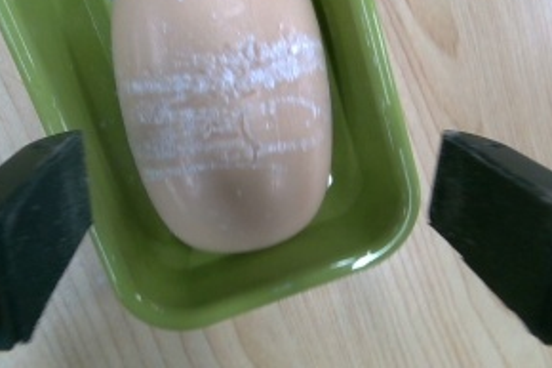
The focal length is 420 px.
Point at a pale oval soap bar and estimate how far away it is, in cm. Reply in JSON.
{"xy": [221, 82], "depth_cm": 10.4}
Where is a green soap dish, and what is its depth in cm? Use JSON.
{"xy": [381, 147], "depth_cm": 12.0}
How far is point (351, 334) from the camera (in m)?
0.163
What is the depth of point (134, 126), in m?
0.110
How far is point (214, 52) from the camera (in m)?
0.103
